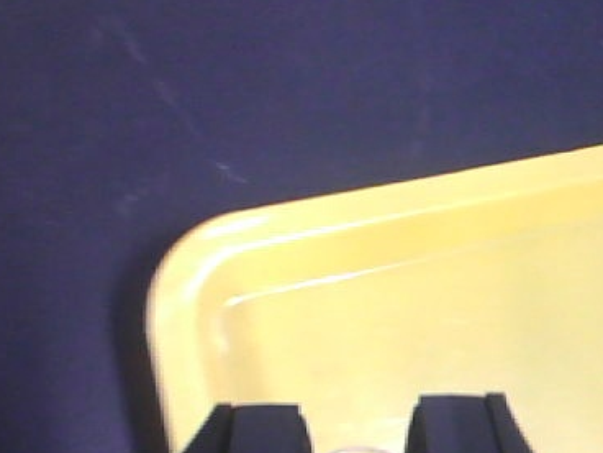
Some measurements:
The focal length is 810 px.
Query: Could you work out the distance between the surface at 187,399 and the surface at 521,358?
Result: 14.3cm
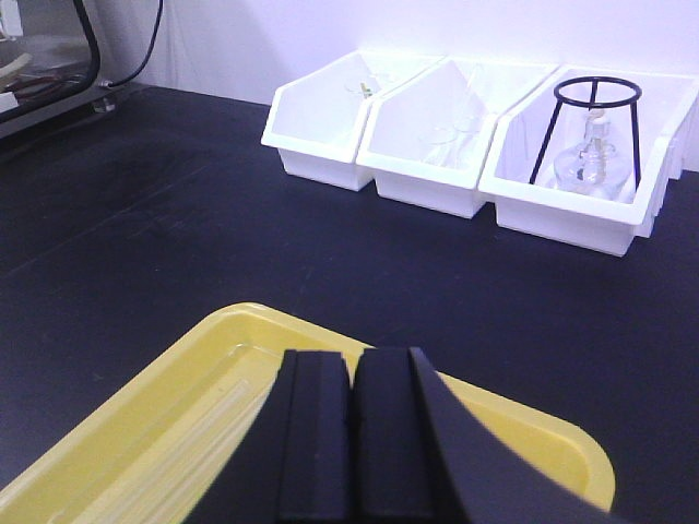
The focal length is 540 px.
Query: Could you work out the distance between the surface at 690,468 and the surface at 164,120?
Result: 96.2cm
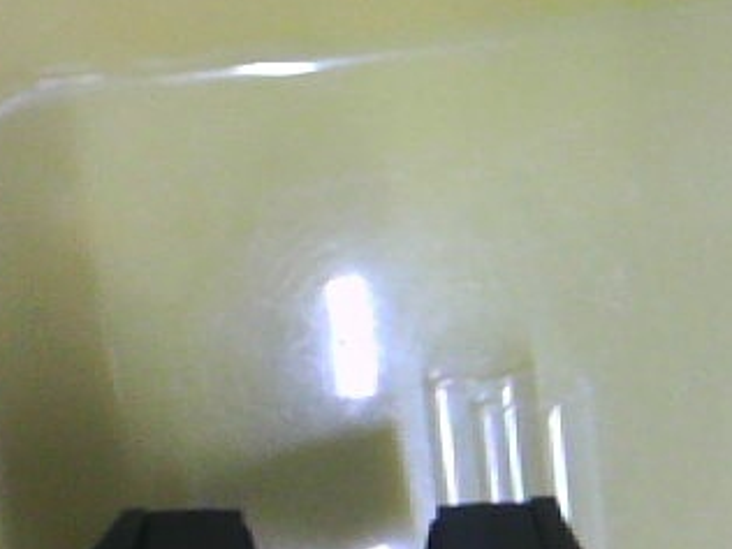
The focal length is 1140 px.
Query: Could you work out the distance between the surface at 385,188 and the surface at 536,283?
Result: 2.6cm
